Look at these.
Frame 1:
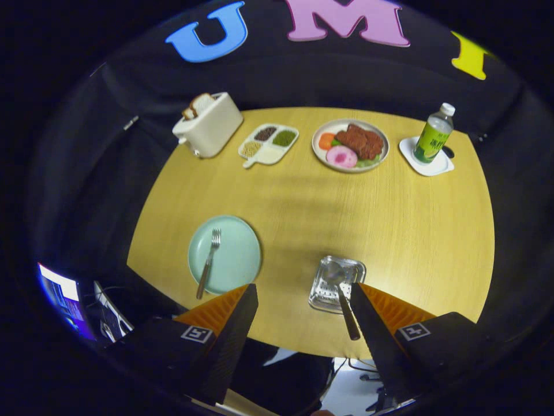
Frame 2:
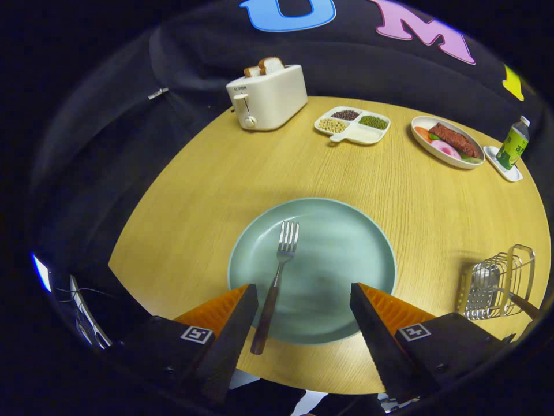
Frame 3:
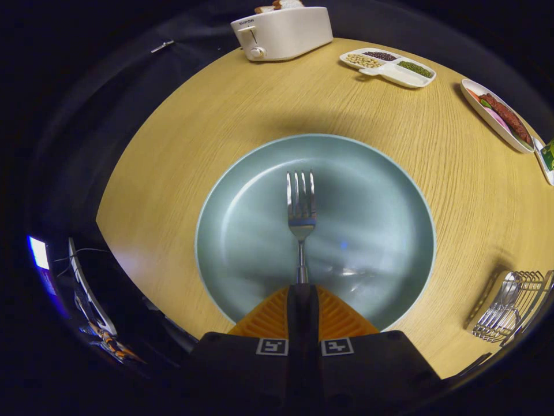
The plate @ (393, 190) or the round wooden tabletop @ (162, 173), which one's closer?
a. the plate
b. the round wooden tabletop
a
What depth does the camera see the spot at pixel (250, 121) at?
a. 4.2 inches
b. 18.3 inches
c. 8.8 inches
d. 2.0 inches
c
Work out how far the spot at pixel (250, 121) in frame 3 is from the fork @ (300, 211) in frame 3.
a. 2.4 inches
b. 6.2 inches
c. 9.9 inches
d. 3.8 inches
b
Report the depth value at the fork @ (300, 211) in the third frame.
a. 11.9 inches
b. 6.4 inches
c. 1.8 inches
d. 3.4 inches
b
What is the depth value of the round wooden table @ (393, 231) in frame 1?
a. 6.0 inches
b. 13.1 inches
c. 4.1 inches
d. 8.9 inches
b
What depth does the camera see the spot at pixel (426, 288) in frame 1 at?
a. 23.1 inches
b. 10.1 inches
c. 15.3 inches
b
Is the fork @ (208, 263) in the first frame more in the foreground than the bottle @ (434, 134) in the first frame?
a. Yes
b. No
b
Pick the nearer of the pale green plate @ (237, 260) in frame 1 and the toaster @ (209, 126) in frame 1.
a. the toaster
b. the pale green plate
b
